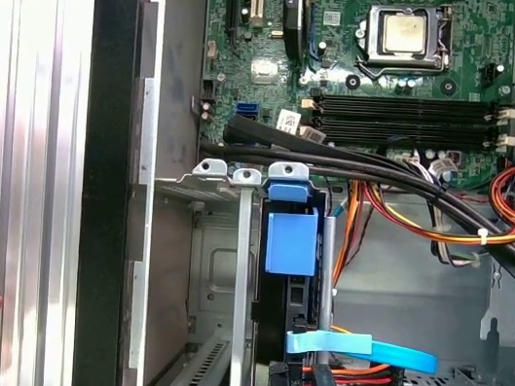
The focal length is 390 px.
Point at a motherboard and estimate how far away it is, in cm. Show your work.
Position in the image: (401, 74)
Edges: (203, 79), (513, 90)
Span in the image = sqrt((513 - 203)^2 + (90 - 79)^2) = 310 px
Actual span ≈ 24.3 cm
Depth = focal length * actual span / span in the image = 390 * 24.3 / 310 = 30.6 cm
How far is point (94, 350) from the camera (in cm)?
15.1
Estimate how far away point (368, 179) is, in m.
0.24
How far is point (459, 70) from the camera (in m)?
0.30
